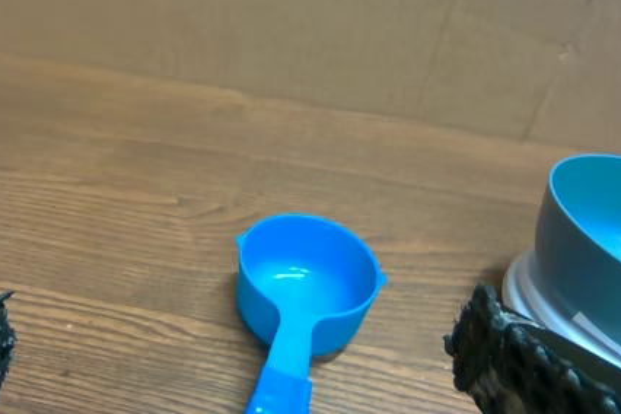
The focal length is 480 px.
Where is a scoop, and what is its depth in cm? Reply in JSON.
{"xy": [311, 276], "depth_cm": 33.1}
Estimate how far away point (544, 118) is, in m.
0.60
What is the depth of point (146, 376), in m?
0.26
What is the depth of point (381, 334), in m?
0.30
